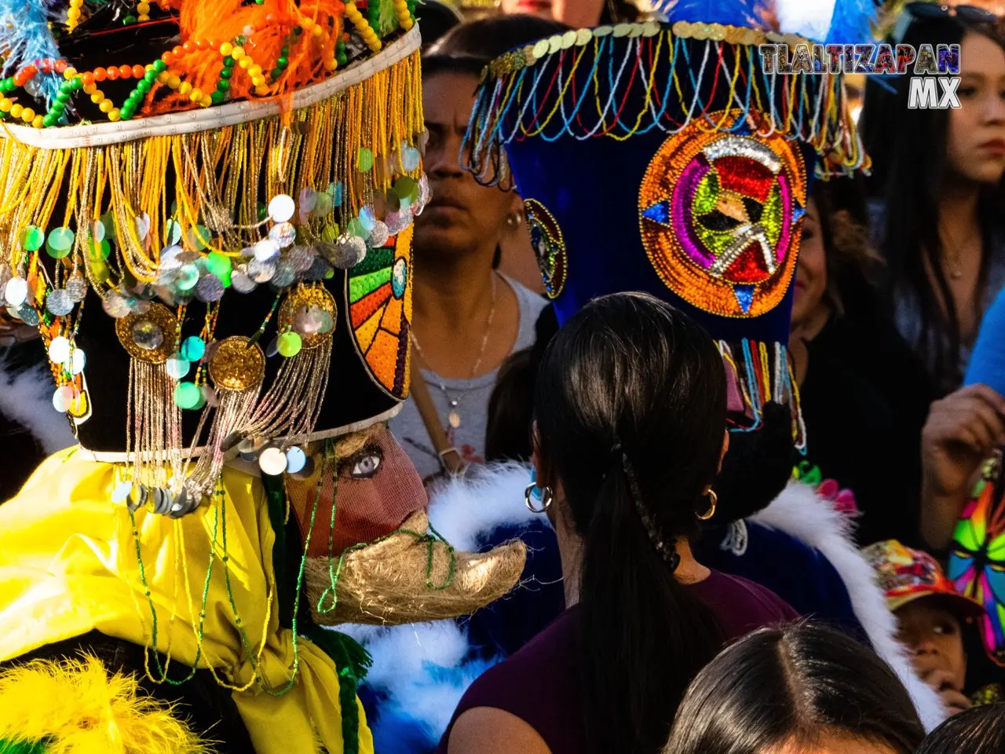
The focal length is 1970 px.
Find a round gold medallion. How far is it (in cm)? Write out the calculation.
Pixel: (308, 315)
Endpoints: (302, 286), (316, 347)
Size in pixels = sqrt((316 - 302)**2 + (347 - 286)**2) = 63 px
Actual size ~ 5.6 cm
Distance from the camera = focal length * actual size / size in pixels = 1970 * 5.6 / 63 = 175.1 cm
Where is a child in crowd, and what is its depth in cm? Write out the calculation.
Pixel: (929, 618)
Endpoints: (890, 540), (971, 703)
Size in pixels = sqrt((971 - 890)**2 + (703 - 540)**2) = 182 px
Actual size ~ 25.3 cm
Distance from the camera = focal length * actual size / size in pixels = 1970 * 25.3 / 182 = 273.9 cm
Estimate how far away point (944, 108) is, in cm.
293.9
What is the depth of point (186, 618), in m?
1.735
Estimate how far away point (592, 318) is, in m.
1.793
